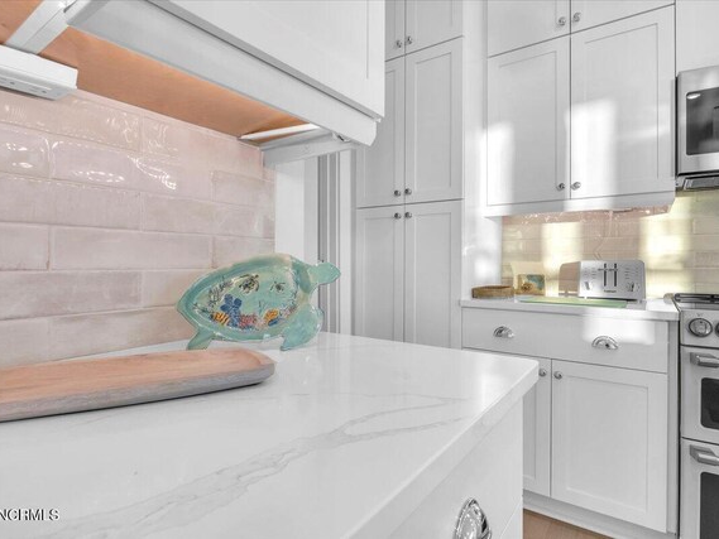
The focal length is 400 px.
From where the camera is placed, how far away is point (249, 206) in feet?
3.46

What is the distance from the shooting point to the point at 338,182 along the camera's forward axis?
1986mm

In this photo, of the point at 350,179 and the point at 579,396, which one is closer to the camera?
the point at 579,396

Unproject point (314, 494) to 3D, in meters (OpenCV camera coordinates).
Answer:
(-0.03, 0.17, 0.31)

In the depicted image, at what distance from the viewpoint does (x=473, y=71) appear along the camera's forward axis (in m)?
2.18

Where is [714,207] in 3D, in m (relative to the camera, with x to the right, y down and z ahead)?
(1.69, -0.30, 1.97)

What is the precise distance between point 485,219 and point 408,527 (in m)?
2.09

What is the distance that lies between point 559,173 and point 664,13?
76cm

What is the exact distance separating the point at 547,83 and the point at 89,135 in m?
2.07

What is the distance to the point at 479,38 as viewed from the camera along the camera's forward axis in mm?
2231

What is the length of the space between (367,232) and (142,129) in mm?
1685

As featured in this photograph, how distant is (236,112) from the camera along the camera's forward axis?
2.74ft

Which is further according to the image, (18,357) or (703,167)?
(703,167)

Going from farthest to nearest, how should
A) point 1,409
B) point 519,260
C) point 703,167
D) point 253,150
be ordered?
point 519,260
point 703,167
point 253,150
point 1,409

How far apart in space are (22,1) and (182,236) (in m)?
0.49

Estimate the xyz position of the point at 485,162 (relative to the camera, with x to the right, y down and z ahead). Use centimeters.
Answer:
(70, -60, 226)

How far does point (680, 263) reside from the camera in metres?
2.03

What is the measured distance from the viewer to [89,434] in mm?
405

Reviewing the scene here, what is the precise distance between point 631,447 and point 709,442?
253mm

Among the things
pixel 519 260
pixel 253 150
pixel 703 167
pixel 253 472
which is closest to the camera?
pixel 253 472

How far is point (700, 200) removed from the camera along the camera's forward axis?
1995 mm

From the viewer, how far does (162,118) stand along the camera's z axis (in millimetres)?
862

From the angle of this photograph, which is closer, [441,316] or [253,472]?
[253,472]
